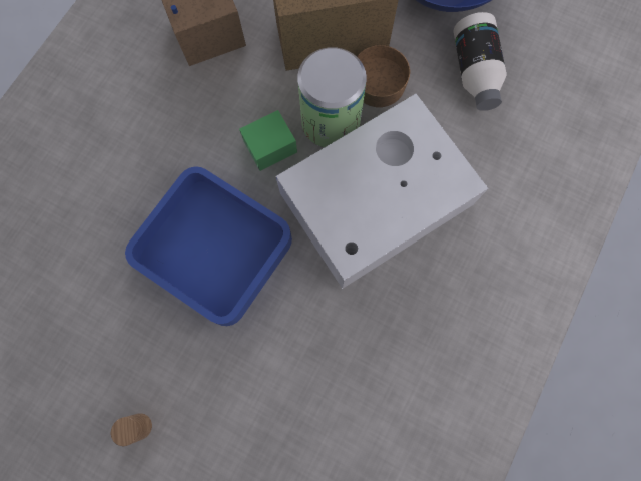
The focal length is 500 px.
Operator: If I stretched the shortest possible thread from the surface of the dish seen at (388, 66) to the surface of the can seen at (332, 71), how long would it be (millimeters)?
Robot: 11 mm.
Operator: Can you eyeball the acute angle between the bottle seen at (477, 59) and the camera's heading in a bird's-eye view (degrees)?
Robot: 3 deg.
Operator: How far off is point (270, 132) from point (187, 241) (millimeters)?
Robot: 165 mm.
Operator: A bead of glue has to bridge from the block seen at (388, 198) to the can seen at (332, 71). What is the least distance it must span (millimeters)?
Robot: 10 mm.
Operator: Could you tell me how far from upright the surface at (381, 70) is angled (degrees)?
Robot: 90 deg.
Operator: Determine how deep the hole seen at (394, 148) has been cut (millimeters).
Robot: 21 mm.
